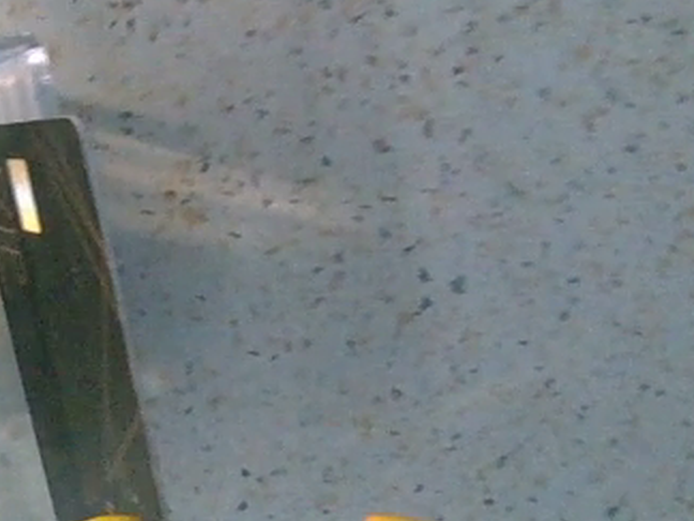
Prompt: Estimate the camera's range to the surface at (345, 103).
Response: Looking through the camera, the surface at (345, 103) is about 0.185 m away.

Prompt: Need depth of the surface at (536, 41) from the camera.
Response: The distance between the lens and the surface at (536, 41) is 0.196 m.

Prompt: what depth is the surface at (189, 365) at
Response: Relative to the camera, the surface at (189, 365) sits at a depth of 0.186 m.

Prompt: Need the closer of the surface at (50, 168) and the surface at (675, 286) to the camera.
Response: Of the surface at (50, 168) and the surface at (675, 286), the camera is closer to the surface at (50, 168).

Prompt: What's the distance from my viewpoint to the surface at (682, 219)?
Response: In camera coordinates, the surface at (682, 219) has a depth of 0.217 m.

